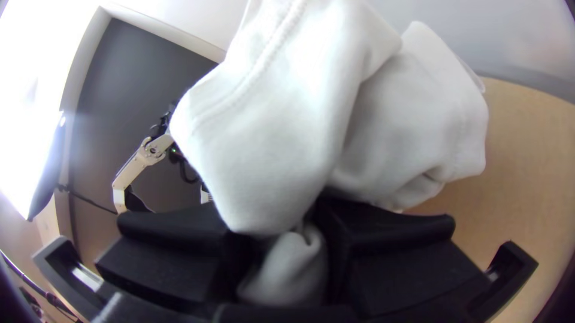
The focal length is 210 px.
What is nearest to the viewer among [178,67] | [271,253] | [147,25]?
[271,253]

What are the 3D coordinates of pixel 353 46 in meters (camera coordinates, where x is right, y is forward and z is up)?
(0.023, 0.064, 0.031)

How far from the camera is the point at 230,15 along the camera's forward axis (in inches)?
23.96

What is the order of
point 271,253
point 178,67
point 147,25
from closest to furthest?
point 271,253, point 147,25, point 178,67

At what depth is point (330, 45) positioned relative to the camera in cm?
6.7

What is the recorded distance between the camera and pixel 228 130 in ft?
0.216

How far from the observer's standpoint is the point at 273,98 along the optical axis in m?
0.071

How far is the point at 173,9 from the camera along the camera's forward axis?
0.651m

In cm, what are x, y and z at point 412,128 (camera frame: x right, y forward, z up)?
(5.3, 7.6, 0.3)

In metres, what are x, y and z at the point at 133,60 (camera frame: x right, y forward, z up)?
(-1.045, 1.032, 0.522)

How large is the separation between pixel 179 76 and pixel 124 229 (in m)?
1.410

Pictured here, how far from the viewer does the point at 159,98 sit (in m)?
1.129

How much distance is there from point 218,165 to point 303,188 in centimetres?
2.7

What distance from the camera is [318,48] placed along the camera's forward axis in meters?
0.069

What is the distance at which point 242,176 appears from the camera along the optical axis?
0.199 ft

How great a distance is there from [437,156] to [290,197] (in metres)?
0.072

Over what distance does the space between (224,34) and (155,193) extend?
1.062 meters

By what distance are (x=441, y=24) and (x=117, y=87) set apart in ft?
5.118

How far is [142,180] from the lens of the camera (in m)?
1.073

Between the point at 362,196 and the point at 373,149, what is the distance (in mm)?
20

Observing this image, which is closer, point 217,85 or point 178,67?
point 217,85

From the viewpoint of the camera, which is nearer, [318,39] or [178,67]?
[318,39]

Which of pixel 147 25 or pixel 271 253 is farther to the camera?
pixel 147 25
